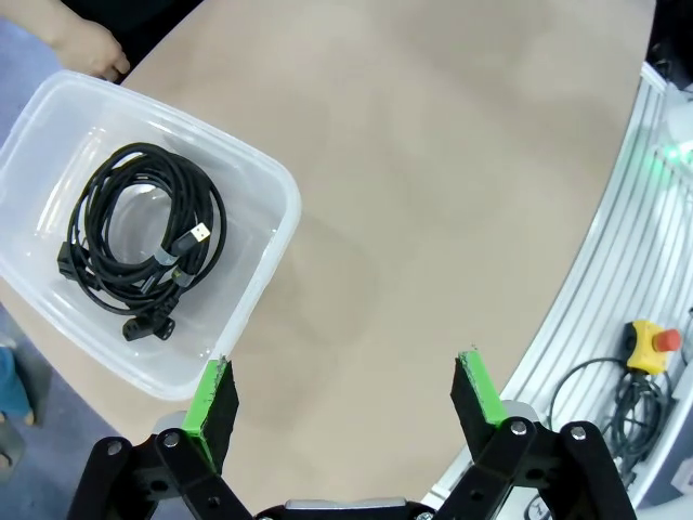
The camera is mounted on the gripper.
Distance from camera to point (485, 313): does it exceed 20cm?

yes

Distance from camera to point (552, 61): does it exceed 30cm?

yes

Distance from camera to point (223, 325): does it exceed 25cm?

yes

Distance from camera to point (676, 287): does it exceed 30cm?

yes

Distance from camera to point (252, 272): does it exceed 24cm?

yes

Distance from camera to point (188, 20): does it exceed 77cm?

no

what is distance between point (652, 456) and point (676, 287)
Measure in centimetres. A rough figure will do. Digits only.

33

